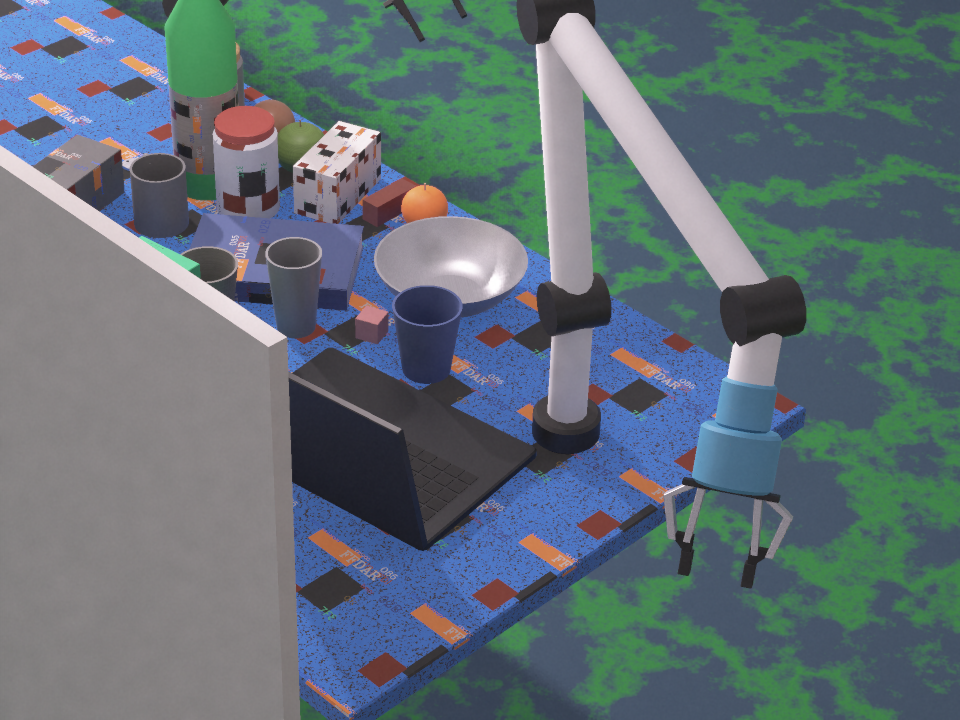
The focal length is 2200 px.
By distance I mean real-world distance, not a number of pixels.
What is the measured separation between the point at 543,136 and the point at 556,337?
0.229 meters

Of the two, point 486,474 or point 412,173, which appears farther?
point 412,173

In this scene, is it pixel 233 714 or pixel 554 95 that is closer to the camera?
pixel 233 714

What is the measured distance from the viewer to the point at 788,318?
2116 mm

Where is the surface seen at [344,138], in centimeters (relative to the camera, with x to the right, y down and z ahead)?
(-17.6, -28.8, 286.0)

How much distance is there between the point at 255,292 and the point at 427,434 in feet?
1.113

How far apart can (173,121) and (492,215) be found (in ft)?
4.699

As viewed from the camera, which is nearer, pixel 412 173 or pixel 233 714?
pixel 233 714

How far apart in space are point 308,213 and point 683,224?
2.620 feet

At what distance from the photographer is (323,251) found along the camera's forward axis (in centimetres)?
272.6

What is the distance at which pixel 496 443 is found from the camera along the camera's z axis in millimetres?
2465

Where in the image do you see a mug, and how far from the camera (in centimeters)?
[159,195], 275.7 centimeters

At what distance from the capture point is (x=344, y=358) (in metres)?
2.584

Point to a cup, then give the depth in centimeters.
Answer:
(426, 331), 250.9 centimeters

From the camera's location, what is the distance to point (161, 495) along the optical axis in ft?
6.668

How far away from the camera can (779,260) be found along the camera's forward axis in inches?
161.15

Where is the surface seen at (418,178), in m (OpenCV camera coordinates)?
(-0.120, -0.354, 4.287)

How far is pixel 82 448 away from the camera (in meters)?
2.112

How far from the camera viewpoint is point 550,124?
90.28 inches
